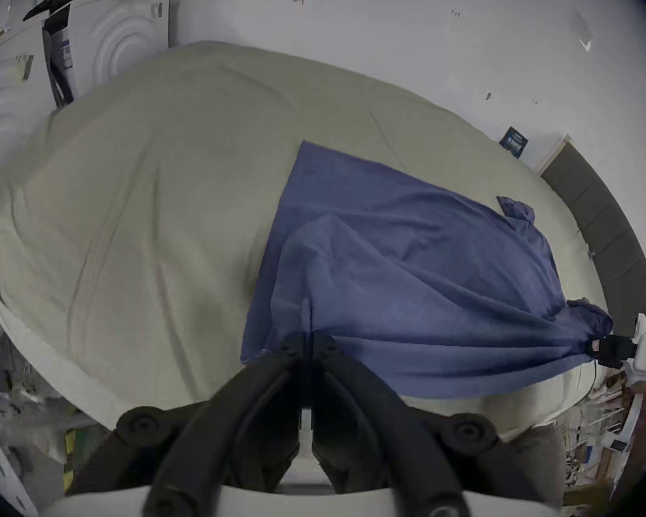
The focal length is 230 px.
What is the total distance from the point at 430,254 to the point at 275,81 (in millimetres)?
521

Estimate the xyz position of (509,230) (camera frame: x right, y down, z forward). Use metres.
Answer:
(0.365, -0.045, 0.350)

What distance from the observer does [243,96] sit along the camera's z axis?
1.172 feet

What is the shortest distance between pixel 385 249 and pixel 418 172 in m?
0.21

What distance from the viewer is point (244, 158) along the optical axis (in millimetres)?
269

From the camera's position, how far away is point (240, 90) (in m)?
0.37

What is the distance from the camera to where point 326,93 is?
0.46 metres

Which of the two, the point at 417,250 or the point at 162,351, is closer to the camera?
the point at 162,351

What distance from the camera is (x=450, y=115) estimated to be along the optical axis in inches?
29.74

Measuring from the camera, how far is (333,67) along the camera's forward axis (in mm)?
693

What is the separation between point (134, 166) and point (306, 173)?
0.774 ft

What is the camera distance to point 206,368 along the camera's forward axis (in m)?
0.15

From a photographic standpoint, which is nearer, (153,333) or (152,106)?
(153,333)

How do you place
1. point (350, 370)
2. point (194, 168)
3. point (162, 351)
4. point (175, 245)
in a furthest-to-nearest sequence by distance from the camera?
point (194, 168), point (175, 245), point (162, 351), point (350, 370)

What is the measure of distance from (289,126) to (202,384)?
372mm

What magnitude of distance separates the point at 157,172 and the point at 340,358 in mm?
290

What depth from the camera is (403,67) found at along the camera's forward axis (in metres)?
0.73

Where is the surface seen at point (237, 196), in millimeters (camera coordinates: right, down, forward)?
(-95, -69, 237)

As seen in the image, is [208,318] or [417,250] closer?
[208,318]

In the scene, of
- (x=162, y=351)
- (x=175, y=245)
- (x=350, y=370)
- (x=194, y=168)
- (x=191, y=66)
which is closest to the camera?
(x=350, y=370)

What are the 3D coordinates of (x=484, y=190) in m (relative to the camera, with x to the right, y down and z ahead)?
(0.376, -0.148, 0.430)

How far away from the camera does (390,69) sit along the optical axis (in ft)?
2.47

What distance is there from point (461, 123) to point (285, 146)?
2.904ft
